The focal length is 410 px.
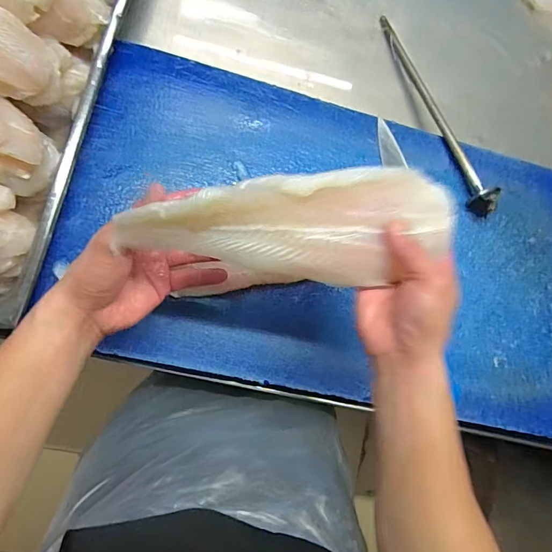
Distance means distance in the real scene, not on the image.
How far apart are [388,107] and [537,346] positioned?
0.384 m

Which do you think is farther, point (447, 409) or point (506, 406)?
point (506, 406)

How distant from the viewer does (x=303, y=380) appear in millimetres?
481

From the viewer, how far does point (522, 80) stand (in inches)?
24.56

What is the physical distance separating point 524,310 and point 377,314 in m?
0.320

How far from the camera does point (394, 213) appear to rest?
0.353 meters

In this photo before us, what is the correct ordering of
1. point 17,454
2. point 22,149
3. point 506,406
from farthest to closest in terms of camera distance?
point 506,406
point 22,149
point 17,454

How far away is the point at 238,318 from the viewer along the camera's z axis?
18.89 inches

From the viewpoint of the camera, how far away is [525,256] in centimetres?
56.4

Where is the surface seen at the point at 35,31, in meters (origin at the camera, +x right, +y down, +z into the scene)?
(-0.249, -0.252, 0.423)

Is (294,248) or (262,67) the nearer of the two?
(294,248)

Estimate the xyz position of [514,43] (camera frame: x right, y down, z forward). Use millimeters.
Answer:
(373, -363, 641)

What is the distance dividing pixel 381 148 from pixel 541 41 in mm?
347

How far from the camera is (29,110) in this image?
0.455 meters

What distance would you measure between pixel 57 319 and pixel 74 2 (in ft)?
1.138

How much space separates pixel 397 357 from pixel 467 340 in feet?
0.820

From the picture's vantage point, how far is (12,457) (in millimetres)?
306

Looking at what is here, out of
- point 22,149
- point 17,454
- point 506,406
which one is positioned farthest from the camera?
point 506,406

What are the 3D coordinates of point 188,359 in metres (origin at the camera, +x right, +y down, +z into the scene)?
(-0.099, 0.095, 0.466)

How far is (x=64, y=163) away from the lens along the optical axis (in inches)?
17.73

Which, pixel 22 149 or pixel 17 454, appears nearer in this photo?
pixel 17 454

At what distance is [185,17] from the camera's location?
0.544 metres

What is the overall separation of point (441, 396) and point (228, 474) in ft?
0.619
